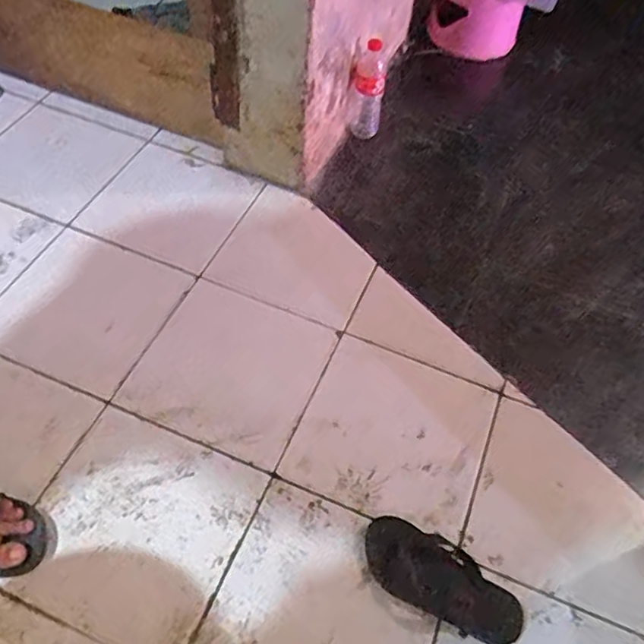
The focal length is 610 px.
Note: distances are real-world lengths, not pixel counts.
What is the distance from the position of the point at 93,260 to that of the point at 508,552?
0.911 m

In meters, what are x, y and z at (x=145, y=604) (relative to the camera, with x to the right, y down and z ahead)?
(-0.241, 0.385, 0.830)

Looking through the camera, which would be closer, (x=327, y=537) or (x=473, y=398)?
(x=327, y=537)

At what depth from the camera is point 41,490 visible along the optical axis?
0.919m

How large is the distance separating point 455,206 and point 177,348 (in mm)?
668

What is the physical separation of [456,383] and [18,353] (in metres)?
0.755

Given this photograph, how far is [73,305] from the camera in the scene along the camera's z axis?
3.730ft

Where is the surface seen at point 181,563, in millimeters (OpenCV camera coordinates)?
(-198, 342, 863)

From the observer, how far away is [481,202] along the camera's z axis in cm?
126.0

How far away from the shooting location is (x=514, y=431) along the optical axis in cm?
100.1

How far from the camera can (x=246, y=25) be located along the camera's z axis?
1.069 metres

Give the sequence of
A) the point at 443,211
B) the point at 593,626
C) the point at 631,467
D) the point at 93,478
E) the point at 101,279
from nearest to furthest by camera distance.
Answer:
the point at 593,626
the point at 93,478
the point at 631,467
the point at 101,279
the point at 443,211

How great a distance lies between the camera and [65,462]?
94.8 centimetres

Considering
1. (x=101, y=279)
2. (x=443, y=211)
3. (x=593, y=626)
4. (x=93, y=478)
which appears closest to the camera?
(x=593, y=626)

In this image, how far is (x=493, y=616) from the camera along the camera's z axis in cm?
83.3

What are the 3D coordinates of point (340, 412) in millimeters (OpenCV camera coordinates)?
(31, 151, 1011)

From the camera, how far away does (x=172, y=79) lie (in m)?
1.382

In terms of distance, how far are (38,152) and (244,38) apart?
0.655 meters

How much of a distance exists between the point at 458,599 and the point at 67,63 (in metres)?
1.432

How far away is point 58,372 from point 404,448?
23.42 inches

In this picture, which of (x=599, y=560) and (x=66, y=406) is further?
(x=66, y=406)

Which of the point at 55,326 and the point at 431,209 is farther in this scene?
the point at 431,209

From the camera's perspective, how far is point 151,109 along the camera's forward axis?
56.36 inches
